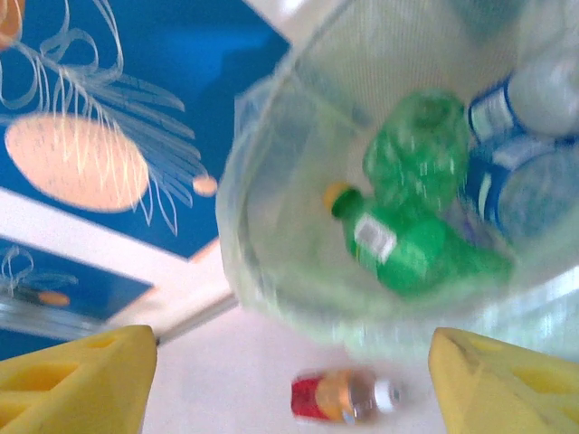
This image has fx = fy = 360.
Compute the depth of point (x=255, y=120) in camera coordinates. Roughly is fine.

27 cm

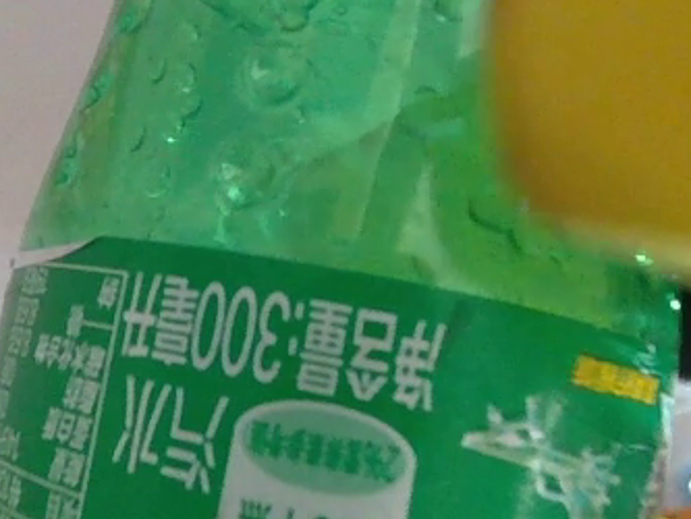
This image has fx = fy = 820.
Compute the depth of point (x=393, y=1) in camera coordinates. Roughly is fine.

6 cm

